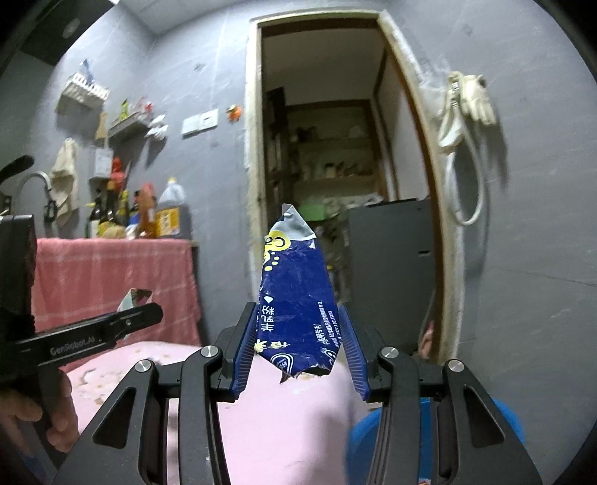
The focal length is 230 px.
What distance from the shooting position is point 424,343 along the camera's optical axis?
100.0 cm

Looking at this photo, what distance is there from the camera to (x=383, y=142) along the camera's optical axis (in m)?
1.791

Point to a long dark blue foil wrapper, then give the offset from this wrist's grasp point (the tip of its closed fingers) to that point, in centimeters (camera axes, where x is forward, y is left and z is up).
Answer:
(297, 291), offset (0.1, 0.0, 1.2)

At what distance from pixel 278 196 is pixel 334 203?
58.6cm

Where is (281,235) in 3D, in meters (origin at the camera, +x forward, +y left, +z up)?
(0.172, 0.011, 0.009)

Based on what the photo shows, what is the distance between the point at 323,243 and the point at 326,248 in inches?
1.80

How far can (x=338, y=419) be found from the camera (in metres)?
0.203

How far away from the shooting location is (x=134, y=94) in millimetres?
855

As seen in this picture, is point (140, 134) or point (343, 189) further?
point (343, 189)

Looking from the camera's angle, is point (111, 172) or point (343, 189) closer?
point (111, 172)

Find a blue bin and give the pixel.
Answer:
[515,423]

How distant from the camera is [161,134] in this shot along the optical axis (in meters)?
0.795

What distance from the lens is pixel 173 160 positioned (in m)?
0.816

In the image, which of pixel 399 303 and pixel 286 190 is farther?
pixel 286 190

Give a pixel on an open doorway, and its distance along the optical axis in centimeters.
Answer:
(325, 149), 201.8 centimeters

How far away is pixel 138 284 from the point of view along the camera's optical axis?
18.83 inches

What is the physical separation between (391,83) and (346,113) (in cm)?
71.0

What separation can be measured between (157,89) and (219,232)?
36.19 inches

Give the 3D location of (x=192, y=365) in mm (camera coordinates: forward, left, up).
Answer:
(69, 37, -42)

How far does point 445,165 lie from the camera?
26.52 inches
